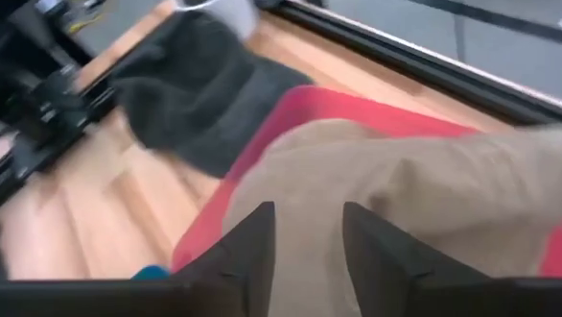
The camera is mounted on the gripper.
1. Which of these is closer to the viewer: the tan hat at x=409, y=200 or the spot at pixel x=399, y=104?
The tan hat at x=409, y=200.
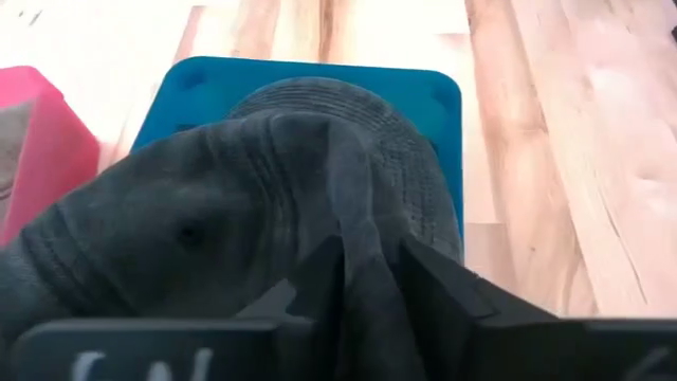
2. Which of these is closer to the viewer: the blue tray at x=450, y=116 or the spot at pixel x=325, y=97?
The spot at pixel x=325, y=97.
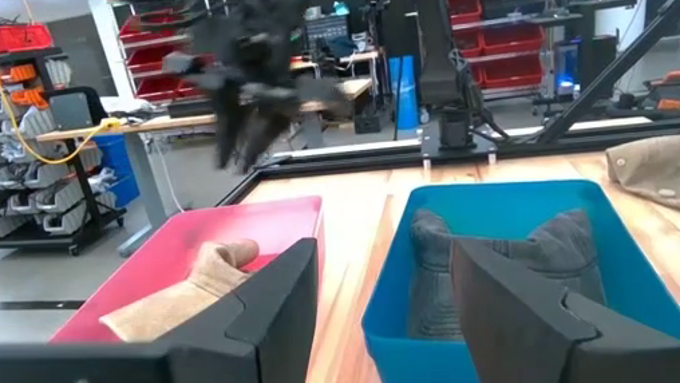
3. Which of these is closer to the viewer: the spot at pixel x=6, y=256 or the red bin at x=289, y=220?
The red bin at x=289, y=220.
